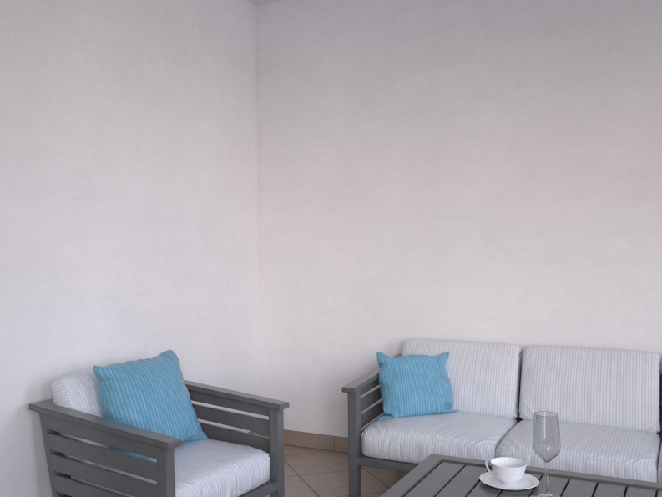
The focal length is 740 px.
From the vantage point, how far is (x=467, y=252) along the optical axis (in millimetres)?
4300

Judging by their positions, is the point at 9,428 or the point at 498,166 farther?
the point at 498,166

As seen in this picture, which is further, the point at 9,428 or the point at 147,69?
the point at 147,69

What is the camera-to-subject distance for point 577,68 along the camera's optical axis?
403cm

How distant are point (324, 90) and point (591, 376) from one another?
2306mm

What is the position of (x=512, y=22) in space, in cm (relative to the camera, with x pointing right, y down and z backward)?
(101, -126, -417)

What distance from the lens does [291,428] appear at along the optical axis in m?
4.82

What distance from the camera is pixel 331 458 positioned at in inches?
178

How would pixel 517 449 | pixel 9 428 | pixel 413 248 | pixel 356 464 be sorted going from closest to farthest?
pixel 9 428 → pixel 517 449 → pixel 356 464 → pixel 413 248

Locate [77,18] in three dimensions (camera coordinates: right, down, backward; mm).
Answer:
(-1195, -1082, -3435)

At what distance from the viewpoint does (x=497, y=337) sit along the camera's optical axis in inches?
167

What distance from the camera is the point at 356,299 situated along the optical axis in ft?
15.1

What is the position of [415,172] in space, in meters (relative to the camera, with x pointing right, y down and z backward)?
(0.50, -0.45, -4.43)

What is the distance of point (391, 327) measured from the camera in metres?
4.51

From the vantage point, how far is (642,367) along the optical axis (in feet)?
12.2

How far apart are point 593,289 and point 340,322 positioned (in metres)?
1.51

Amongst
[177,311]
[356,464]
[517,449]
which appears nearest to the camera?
[517,449]

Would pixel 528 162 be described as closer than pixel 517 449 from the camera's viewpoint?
No

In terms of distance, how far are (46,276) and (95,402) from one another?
1.98 ft

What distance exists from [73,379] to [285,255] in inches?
76.1

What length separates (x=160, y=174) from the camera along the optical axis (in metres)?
3.99

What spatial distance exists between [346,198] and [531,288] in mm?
1237

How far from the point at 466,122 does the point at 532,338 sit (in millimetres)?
1278
